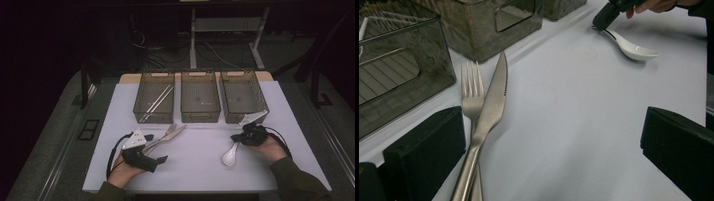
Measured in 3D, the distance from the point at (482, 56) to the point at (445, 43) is 6.0 centimetres.
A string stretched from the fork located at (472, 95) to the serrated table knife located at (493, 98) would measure 3.4 centimetres.
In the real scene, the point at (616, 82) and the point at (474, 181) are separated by 20.2 centimetres, point to point.
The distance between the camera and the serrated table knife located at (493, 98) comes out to 18.1 centimetres.
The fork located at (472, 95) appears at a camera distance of 20.1 centimetres.
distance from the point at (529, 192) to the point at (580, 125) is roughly 8.3 centimetres
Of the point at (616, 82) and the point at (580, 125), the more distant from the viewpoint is the point at (616, 82).
